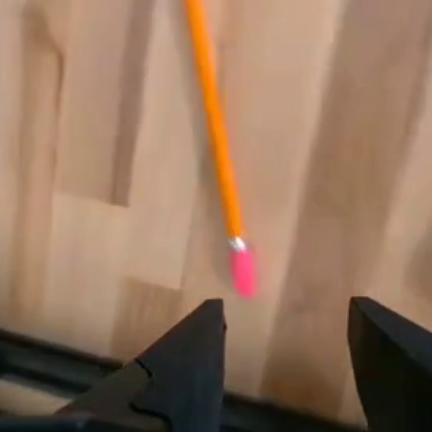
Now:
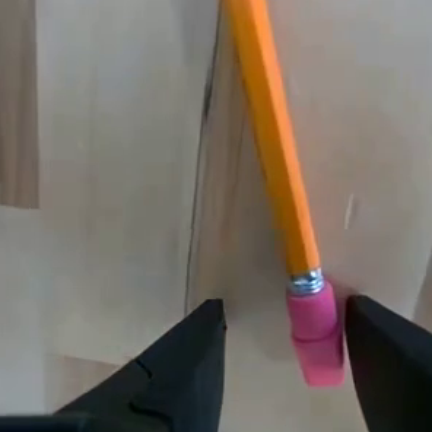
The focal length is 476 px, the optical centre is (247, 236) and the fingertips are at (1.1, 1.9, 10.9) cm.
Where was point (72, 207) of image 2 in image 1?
[142, 206]
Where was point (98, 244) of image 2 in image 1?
[151, 224]
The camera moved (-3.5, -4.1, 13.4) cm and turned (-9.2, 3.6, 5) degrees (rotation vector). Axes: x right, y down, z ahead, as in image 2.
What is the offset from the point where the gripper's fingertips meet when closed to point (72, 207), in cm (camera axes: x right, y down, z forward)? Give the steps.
In image 1: (142, 206)
Lens distortion: small
With the camera's turn undone = (142, 206) rotated by (9.2, -3.6, -5) degrees = (102, 138)
Parallax in y = 138 − 207 = -69 px
Pixels from centre = 138 − 236 = -98 px
Depth = (focal length × move down − pixels from centre × move ahead) / parallax = (476 × (-4.1) − (-98) × 13.4) / (-69) = (-1951.6 − (-1313.2)) / (-69) = -638.4 / (-69) = 9.3 cm
Right of the camera = (x − centre x) × depth / focal length = (72 − 247) × 9.3 / 476 = -3.4 cm
Down from the camera = (y − centre y) × depth / focal length = (207 − 236) × 9.3 / 476 = -0.6 cm
From the fingertips = (right, down, depth) − fingertips = (-3.4, -0.6, 9.3) − (1.1, 1.9, 10.9) = (-4.5, -2.5, -1.6) cm
Between the fingers? no
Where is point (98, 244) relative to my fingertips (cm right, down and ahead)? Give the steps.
In image 1: (151, 224)
Lens distortion: small
With the camera's turn undone = (151, 224) rotated by (9.2, -3.6, -5) degrees = (114, 156)
Parallax in y = 156 − 244 = -88 px
Pixels from centre = 156 − 236 = -80 px
Depth = (focal length × move down − pixels from centre × move ahead) / parallax = (476 × (-4.1) − (-80) × 13.4) / (-88) = (-1951.6 − (-1072)) / (-88) = -879.6 / (-88) = 10.0 cm
Right of the camera = (x − centre x) × depth / focal length = (98 − 247) × 10.0 / 476 = -3.1 cm
Down from the camera = (y − centre y) × depth / focal length = (244 − 236) × 10.0 / 476 = 0.2 cm
From the fingertips = (right, down, depth) − fingertips = (-3.1, 0.2, 10.0) − (1.1, 1.9, 10.9) = (-4.2, -1.7, -0.9) cm
Between the fingers? no
